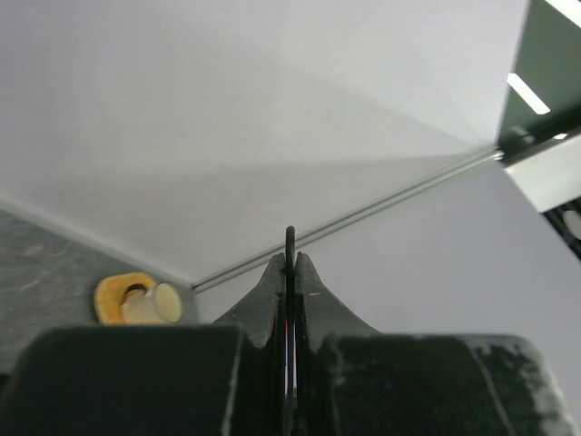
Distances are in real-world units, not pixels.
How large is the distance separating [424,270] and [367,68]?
0.526 m

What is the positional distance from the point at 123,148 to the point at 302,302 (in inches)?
23.27

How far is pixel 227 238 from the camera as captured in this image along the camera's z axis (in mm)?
925

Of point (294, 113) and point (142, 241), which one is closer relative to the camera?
point (294, 113)

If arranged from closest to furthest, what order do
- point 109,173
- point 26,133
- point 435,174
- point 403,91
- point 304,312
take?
point 304,312 < point 26,133 < point 109,173 < point 403,91 < point 435,174

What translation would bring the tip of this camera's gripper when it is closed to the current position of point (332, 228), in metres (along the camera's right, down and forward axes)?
(0.107, 0.007, 0.869)

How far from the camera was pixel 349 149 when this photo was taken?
776 millimetres

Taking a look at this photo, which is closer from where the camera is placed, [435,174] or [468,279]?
[468,279]

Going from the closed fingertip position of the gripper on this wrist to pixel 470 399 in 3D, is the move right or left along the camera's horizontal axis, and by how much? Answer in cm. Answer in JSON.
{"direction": "right", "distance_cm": 1.7}

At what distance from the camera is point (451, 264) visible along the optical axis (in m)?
0.883

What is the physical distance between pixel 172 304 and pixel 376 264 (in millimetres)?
515

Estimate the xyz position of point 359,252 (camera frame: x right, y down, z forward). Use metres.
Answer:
(0.173, 0.089, 0.972)

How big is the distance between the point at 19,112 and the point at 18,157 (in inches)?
3.46

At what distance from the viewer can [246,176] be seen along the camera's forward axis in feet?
2.458

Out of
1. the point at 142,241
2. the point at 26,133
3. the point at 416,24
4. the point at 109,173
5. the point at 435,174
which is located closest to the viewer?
the point at 26,133

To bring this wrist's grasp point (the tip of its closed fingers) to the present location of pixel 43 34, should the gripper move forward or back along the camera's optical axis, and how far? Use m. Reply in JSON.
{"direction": "forward", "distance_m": 0.272}

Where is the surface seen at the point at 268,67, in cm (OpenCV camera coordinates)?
(-4.3, -23.6, 55.1)

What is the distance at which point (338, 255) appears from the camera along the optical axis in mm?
989

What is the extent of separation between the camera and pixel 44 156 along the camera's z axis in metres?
0.553

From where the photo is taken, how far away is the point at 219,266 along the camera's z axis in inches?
40.90

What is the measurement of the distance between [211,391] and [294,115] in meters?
0.650

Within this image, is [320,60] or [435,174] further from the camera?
[435,174]

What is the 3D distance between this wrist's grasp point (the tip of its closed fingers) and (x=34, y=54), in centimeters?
48.4

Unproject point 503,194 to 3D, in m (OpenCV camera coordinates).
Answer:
(0.533, -0.063, 0.906)

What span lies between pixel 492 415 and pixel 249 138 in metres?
0.663

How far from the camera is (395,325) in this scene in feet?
2.849

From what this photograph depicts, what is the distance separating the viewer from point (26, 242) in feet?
1.925
